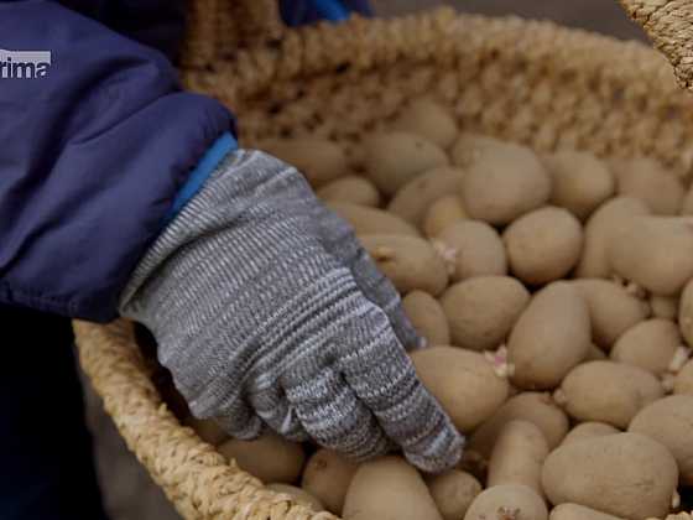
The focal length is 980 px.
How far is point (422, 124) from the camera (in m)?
1.021
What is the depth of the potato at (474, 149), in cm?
99.1
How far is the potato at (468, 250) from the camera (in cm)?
81.5
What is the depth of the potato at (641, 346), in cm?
74.3
